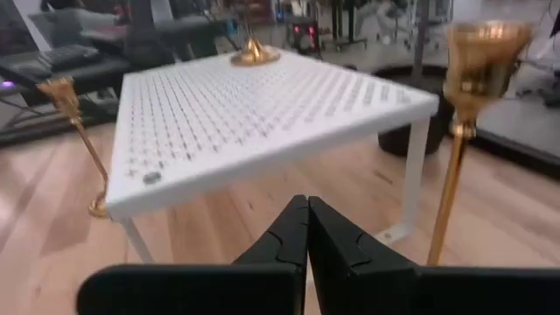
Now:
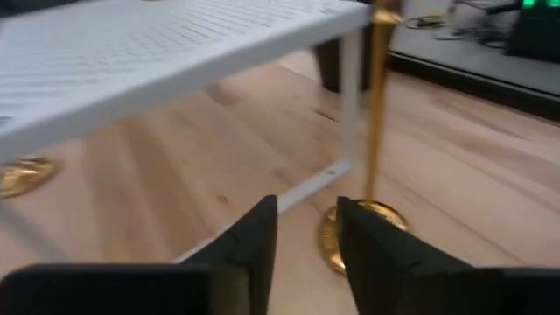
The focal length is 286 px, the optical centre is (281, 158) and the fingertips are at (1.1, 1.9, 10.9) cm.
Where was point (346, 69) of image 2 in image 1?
[413, 145]
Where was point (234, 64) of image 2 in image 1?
[323, 143]
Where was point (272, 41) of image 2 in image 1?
[354, 126]
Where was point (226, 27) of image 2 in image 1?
[314, 107]
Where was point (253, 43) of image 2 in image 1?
[340, 127]
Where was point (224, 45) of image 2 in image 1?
[315, 126]
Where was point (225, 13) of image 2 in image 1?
[311, 91]
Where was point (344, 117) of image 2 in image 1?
[405, 184]
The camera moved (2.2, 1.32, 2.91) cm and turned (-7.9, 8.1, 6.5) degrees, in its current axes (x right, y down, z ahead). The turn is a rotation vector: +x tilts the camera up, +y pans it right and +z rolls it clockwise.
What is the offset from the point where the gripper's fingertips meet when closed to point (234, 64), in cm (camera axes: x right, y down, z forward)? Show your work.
In image 1: (323, 143)
Lens distortion: small
Corrected for the turn = (323, 143) rotated by (7.9, -8.1, -6.5) degrees = (278, 101)
Disparity in x = 278 − 234 = 44 px
Pixels from centre = 278 − 281 = -3 px
Depth = (focal length × move right − pixels from centre × move ahead) ÷ disparity = (286 × 2.2 − (-3) × 2.91) ÷ 44 = (629.2 − (-8.73)) ÷ 44 = 637.93 ÷ 44 = 14.5 cm
Right of the camera = (x − centre x) × depth ÷ focal length = (234 − 281) × 14.5 ÷ 286 = -2.4 cm
Down from the camera = (y − centre y) × depth ÷ focal length = (64 − 158) × 14.5 ÷ 286 = -4.8 cm
From the fingertips = (right, down, depth) − fingertips = (-2.4, -4.8, 14.5) − (1.1, 1.9, 10.9) = (-3.5, -6.7, 3.6) cm
Between the fingers? no
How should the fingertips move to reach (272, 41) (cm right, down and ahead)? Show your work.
In image 1: (354, 126)
Lens distortion: small
Corrected for the turn = (354, 126) rotated by (7.9, -8.1, -6.5) degrees = (307, 81)
Disparity in y = 81 − 41 = 40 px
Pixels from centre = 81 − 158 = -77 px
Depth = (focal length × move down − pixels from centre × move ahead) ÷ disparity = (286 × 1.32 − (-77) × 2.91) ÷ 40 = (377.52 − (-224.07)) ÷ 40 = 601.59 ÷ 40 = 15.0 cm
Right of the camera = (x − centre x) × depth ÷ focal length = (272 − 281) × 15.0 ÷ 286 = -0.5 cm
Down from the camera = (y − centre y) × depth ÷ focal length = (41 − 158) × 15.0 ÷ 286 = -6.1 cm
From the fingertips = (right, down, depth) − fingertips = (-0.5, -6.1, 15.0) − (1.1, 1.9, 10.9) = (-1.6, -8.0, 4.1) cm
Between the fingers? no
